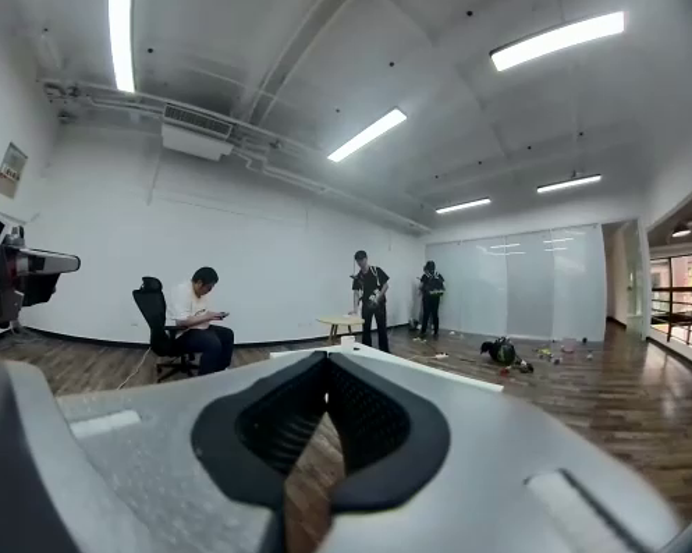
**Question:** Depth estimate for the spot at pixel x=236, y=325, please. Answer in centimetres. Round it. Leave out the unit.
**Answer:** 280

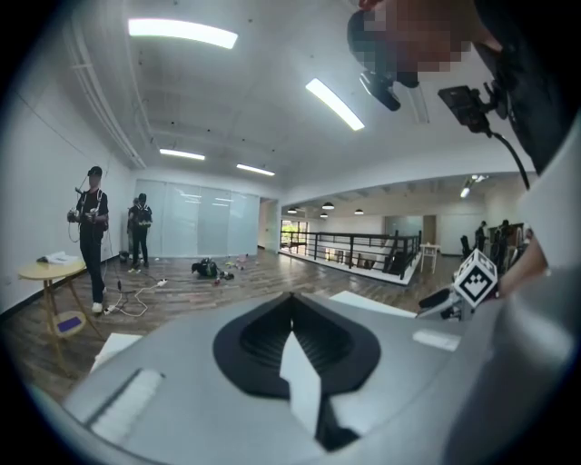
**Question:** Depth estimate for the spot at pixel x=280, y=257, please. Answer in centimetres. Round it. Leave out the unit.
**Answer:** 461

